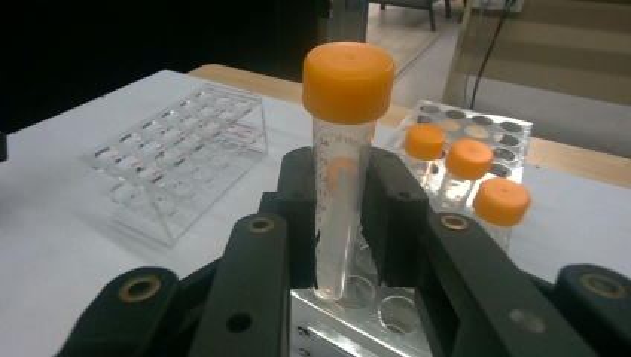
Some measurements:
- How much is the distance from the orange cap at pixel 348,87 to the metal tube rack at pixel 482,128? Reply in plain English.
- Around 25.7 cm, point to point.
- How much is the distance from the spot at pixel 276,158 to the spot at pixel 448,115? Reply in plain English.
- Around 18.9 cm, point to point.
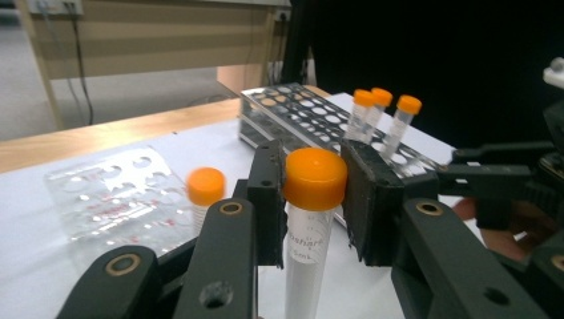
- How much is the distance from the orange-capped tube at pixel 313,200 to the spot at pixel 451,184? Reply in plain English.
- Around 13.2 cm, point to point.
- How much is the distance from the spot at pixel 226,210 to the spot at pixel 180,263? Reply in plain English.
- Around 1.7 cm, point to point.
